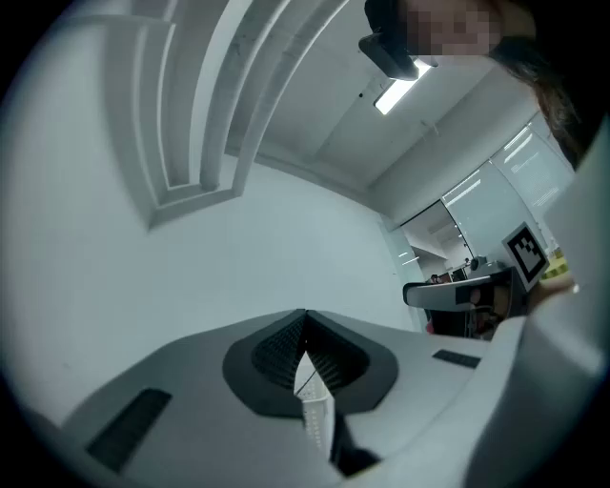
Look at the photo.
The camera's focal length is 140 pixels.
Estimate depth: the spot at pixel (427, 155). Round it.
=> about 1.7 meters
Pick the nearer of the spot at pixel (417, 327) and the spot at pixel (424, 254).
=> the spot at pixel (417, 327)
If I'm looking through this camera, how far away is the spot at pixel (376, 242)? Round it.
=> about 1.7 meters
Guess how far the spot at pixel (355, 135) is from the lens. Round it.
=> about 1.9 meters
